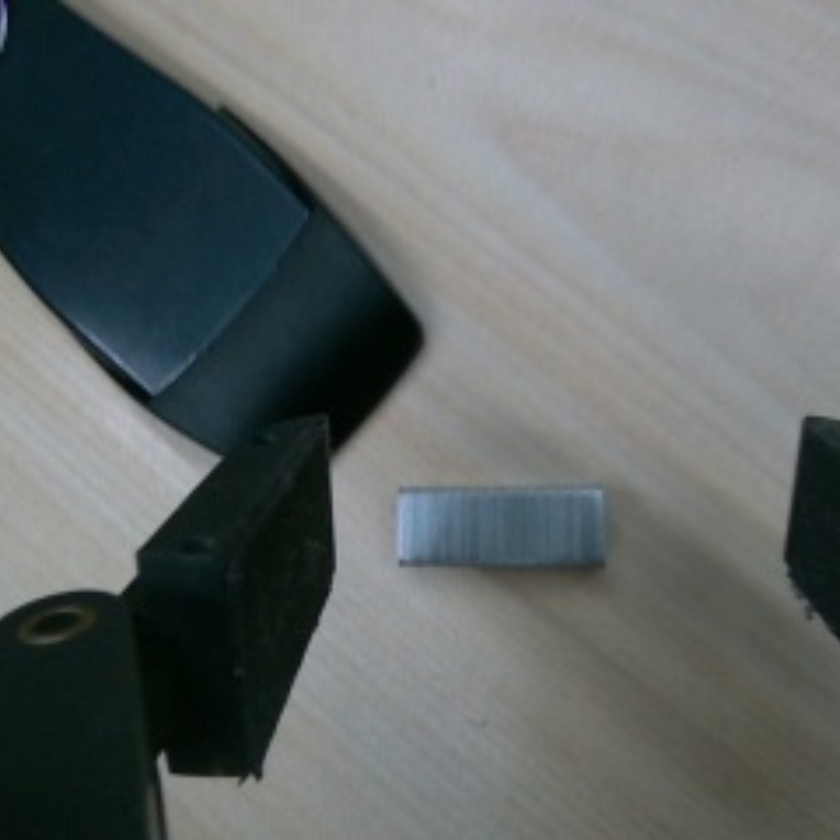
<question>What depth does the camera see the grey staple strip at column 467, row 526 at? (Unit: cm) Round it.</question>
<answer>12 centimetres</answer>
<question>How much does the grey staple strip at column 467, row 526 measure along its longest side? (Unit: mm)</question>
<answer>33 millimetres</answer>
